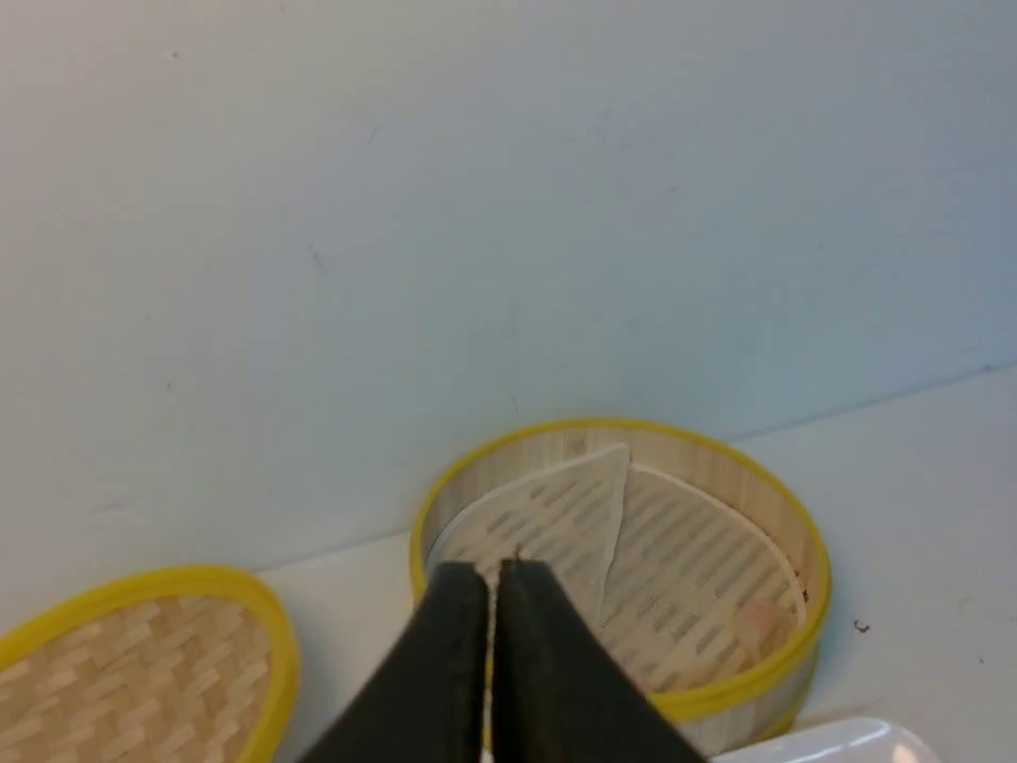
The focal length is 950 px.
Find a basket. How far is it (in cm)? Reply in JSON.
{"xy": [672, 531], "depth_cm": 66.3}
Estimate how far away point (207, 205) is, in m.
0.520
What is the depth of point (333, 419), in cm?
63.6
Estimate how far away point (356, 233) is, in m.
0.565
